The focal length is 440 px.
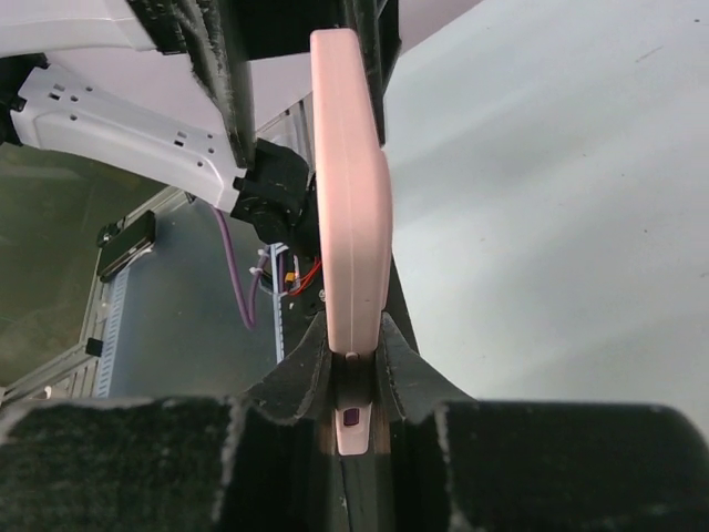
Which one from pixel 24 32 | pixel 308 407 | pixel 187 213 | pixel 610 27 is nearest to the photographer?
pixel 308 407

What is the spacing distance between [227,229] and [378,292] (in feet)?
2.066

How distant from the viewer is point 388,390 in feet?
0.270

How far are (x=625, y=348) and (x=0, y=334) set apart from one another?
1.359m

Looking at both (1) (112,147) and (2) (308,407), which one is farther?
(1) (112,147)

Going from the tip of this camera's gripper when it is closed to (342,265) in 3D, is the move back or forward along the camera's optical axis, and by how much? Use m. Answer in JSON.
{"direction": "back", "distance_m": 0.065}

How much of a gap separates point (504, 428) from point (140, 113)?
0.456 meters

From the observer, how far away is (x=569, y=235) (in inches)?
15.26

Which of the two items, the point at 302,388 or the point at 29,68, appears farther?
the point at 29,68

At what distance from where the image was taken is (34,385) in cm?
79.8

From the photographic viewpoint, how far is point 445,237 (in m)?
0.459

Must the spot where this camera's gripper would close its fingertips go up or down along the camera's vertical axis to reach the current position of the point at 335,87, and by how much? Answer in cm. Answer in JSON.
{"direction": "up", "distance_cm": 5.5}

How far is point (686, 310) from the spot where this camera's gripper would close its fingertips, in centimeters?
29.5

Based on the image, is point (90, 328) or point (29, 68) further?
point (90, 328)

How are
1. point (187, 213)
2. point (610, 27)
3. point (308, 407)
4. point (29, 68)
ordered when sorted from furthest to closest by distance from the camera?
point (187, 213)
point (610, 27)
point (29, 68)
point (308, 407)

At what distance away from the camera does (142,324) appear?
70.2cm

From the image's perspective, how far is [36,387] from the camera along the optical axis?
2.608ft

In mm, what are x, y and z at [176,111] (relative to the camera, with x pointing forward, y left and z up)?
(719, 306, 264)

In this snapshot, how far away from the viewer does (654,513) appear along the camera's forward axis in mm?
29

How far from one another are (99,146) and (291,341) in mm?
276

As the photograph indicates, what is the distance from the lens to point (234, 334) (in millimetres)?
573

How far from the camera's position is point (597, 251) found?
369 millimetres

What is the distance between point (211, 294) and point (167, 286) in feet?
0.403

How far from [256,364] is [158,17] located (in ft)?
1.240

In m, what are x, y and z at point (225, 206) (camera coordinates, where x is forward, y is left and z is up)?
(0.440, 0.136, 0.064)

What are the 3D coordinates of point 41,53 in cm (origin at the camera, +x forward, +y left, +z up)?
(37.4, 27.7, 18.8)

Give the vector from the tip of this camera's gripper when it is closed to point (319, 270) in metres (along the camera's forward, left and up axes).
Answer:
(0.379, 0.047, 0.015)
